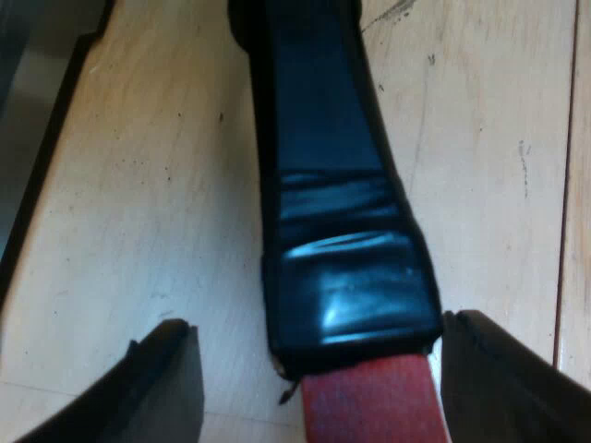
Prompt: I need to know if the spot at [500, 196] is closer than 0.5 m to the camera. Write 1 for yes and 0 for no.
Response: 1

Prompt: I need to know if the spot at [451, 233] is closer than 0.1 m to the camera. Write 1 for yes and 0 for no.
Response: 0

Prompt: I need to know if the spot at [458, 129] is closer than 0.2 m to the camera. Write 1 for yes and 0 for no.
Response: 0

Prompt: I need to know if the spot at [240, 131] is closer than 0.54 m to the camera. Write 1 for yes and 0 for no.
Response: 1

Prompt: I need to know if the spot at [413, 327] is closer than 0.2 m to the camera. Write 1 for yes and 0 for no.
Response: 1

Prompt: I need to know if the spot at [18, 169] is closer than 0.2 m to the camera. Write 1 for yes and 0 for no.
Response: 0

